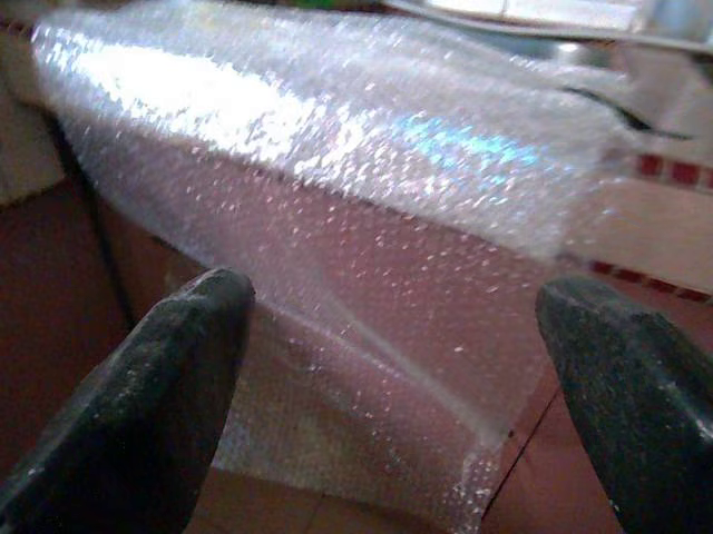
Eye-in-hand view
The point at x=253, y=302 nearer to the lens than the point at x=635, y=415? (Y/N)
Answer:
N
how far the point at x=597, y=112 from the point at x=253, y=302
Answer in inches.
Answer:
around 9.9 inches
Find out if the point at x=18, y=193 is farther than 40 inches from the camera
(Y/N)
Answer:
N
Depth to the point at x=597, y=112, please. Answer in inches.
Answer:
around 10.3 inches
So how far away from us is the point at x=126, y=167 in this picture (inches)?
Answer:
around 16.4 inches
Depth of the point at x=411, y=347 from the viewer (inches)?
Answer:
around 14.7 inches
